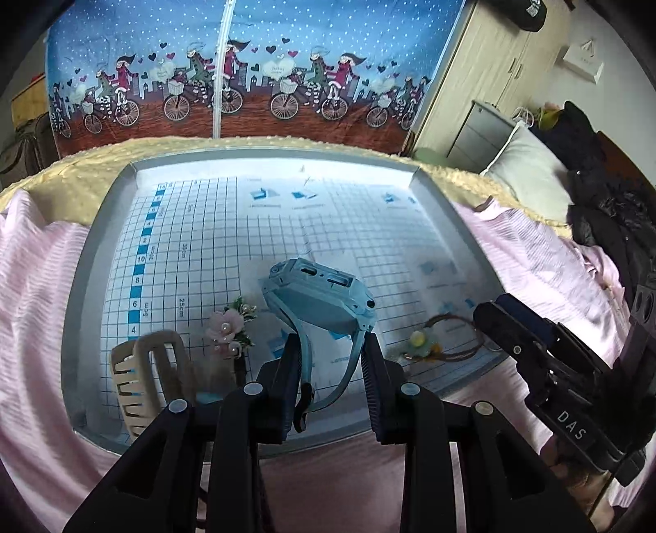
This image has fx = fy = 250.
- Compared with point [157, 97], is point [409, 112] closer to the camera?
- no
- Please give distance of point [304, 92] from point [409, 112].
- 0.446 metres
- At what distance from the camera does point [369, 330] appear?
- 0.116 metres
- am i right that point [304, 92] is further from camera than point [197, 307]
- yes
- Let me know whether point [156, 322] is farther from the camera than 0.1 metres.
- yes
